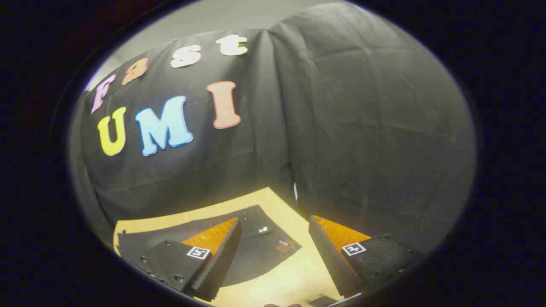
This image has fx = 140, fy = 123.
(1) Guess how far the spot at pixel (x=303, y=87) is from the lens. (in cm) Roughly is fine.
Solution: 61 cm.
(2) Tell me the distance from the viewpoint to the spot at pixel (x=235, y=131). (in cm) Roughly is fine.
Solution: 77 cm.
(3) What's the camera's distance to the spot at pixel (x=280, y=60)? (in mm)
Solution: 627 mm.
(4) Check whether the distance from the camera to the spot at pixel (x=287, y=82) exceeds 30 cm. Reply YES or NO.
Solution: YES.
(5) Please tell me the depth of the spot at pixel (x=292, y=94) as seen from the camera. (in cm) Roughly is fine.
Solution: 67 cm.
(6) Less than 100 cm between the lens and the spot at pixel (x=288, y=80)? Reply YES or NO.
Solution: YES.
